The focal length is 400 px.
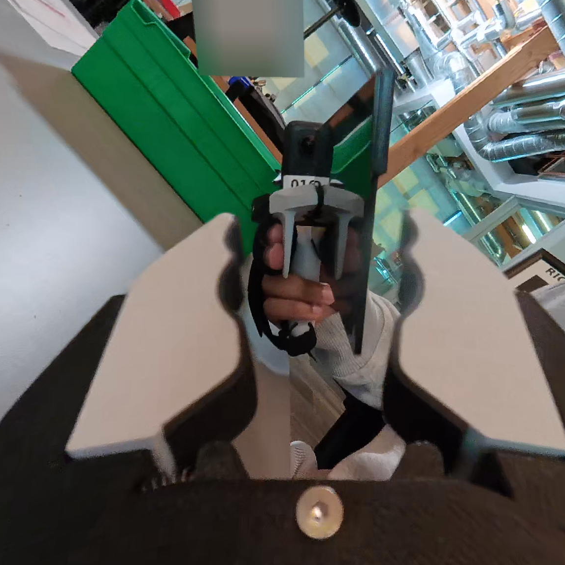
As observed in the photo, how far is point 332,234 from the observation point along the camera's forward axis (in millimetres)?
271

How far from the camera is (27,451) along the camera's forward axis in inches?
2.70

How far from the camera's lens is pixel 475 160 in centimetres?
417.5

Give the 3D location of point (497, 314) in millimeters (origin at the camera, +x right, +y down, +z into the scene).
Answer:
(47, 6, 81)

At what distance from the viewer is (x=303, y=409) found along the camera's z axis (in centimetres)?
49.2

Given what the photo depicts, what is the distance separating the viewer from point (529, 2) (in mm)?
2448

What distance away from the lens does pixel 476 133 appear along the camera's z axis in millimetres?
3779

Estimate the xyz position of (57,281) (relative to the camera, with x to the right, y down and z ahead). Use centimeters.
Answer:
(-10.7, -0.3, 21.1)

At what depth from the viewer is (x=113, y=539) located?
0.054 metres

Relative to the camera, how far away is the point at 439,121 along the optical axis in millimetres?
2730

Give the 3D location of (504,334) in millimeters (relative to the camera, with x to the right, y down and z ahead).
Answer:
(46, 10, 77)

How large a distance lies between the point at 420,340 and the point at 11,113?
308 millimetres

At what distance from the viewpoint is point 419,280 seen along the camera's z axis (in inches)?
3.63
